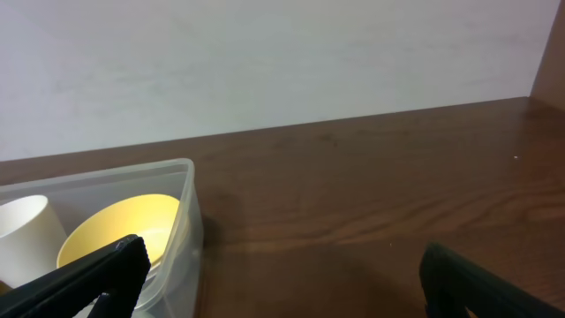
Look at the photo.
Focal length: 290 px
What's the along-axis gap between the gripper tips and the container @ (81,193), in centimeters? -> 20.5
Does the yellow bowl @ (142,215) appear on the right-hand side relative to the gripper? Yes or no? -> No.
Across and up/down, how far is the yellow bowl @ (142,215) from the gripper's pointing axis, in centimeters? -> 15.7 to the left, 12.4 down
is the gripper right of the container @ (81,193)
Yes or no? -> Yes.
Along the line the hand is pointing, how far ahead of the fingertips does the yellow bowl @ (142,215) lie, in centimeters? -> 19.5
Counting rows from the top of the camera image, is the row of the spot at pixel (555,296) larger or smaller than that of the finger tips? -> Larger.
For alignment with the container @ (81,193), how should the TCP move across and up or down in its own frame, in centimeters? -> 22.8 to the left, 10.1 down
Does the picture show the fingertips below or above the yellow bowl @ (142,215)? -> Below.
